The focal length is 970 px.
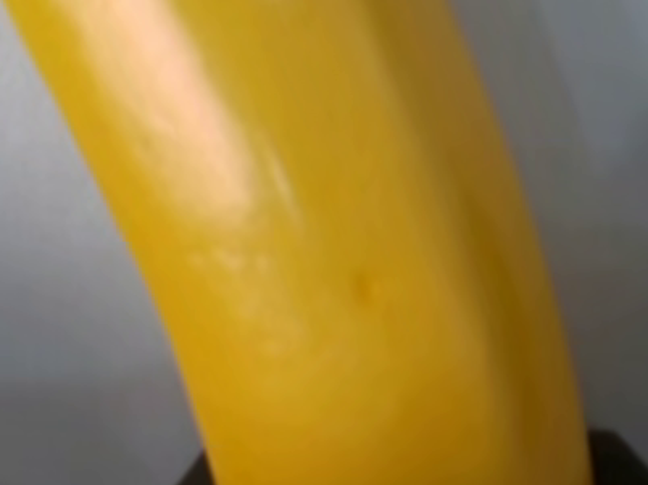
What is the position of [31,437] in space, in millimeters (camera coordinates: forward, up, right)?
(121, -24, -35)

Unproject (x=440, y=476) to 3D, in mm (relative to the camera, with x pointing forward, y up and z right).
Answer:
(77, -19, 9)

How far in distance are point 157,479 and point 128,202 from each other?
0.054 m

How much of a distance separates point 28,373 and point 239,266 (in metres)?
0.055

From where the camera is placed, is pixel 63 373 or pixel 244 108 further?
pixel 63 373

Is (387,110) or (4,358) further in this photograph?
(4,358)

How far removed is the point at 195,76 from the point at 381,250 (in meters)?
0.019

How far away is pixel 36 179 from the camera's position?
0.114 m

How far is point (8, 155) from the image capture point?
0.113 m

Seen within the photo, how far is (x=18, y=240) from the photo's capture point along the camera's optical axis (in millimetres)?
115

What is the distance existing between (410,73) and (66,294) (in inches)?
2.34

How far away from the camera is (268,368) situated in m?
0.077

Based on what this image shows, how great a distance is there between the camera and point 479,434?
77mm

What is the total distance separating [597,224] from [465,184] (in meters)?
0.040

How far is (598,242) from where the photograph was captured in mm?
111

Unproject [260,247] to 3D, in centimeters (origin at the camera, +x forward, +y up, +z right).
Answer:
(7.4, 0.0, -0.5)

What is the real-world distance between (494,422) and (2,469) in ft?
0.232

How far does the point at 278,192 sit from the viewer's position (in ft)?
0.238

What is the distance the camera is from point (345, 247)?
0.073 meters

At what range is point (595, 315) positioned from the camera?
11.3 centimetres

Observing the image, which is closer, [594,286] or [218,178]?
[218,178]
